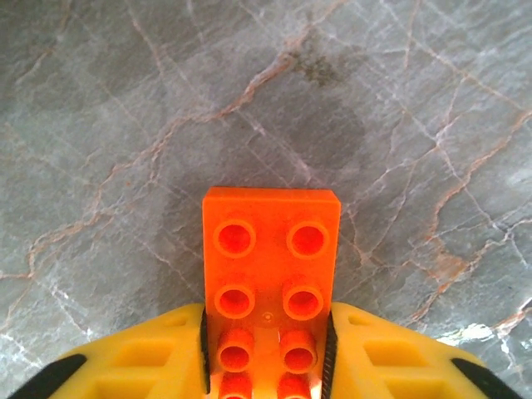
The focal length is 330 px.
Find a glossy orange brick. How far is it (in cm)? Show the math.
Position in the image: (270, 238)
Edges: (206, 292), (331, 295)
Apparent size = sqrt((331 - 206)^2 + (295 - 292)^2) = 125 px
Actual size ≈ 3.0 cm
Depth = focal length * actual size / apparent size = 330 * 3.0 / 125 = 7.9 cm
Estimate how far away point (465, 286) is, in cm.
9.1
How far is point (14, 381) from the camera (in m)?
0.101
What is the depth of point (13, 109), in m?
0.078
